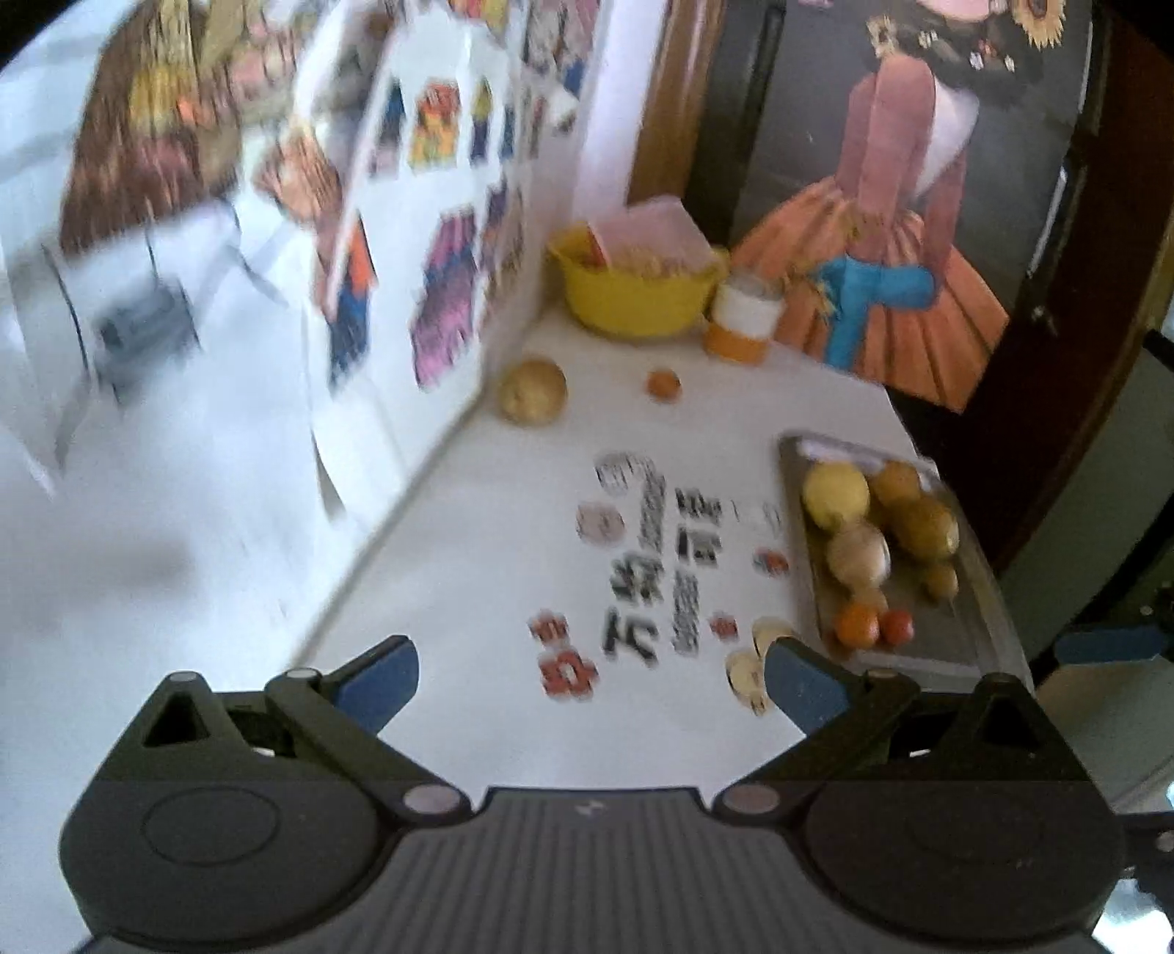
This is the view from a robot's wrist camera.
If this photo were printed on thin paper and viewed from the printed side, on which side would the beige round fruit at x=859, y=555 be: right or left? -> Right.
Turn this photo 90° to the right: does the beige round fruit at x=859, y=555 end up above or below the tiny orange fruit at x=665, y=384? -> Below.
Moving sideways at a steady speed, the grey tray at x=947, y=632 would exit the picture slowest by heading which way, right or left? -> Left.
